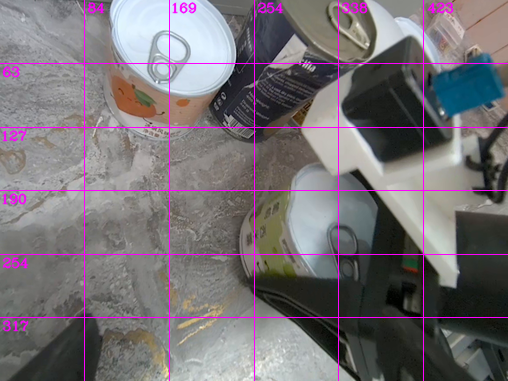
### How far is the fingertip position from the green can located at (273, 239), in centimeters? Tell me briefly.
I estimate 8.0 centimetres.

